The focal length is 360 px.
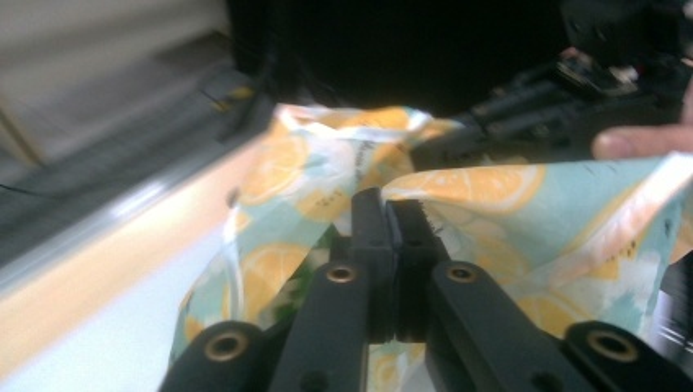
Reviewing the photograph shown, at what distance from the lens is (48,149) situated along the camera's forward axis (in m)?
1.336

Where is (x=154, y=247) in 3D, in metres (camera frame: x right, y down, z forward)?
(-0.236, 0.063, 0.433)

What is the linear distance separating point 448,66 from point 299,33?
0.595 metres

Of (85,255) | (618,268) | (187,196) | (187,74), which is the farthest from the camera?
(187,74)

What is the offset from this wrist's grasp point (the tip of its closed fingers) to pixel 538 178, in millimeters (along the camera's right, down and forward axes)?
(53, -13, 2)

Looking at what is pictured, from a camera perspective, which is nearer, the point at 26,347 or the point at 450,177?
the point at 450,177

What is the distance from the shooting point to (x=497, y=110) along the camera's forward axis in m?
0.203

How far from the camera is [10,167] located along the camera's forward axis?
4.123ft

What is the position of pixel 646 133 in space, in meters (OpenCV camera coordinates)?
(0.142, -0.030, 0.167)

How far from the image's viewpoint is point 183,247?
1.428 feet

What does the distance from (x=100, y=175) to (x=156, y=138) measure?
0.857 ft

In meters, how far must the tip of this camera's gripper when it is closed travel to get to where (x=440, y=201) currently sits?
0.023

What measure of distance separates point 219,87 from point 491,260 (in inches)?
72.08

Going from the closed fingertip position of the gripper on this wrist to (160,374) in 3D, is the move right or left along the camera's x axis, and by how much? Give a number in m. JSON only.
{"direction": "left", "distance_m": 0.186}

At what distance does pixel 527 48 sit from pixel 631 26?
24.55 inches

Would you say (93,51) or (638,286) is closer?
(638,286)

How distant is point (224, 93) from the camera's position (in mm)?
1704

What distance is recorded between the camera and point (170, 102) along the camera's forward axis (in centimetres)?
161.4

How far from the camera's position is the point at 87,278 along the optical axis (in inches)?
15.81

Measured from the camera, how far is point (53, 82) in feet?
3.955

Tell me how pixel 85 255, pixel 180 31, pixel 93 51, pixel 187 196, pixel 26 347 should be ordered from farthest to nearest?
pixel 180 31
pixel 93 51
pixel 187 196
pixel 85 255
pixel 26 347

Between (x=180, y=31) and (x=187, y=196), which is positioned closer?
(x=187, y=196)

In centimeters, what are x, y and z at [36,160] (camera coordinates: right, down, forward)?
(-113.3, -13.0, 128.6)

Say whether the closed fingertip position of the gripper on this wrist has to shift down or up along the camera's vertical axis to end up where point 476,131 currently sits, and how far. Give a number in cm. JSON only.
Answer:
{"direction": "up", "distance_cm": 4.3}

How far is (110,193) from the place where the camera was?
125.6cm

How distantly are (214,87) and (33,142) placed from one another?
0.751 meters

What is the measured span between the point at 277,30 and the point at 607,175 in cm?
134.9
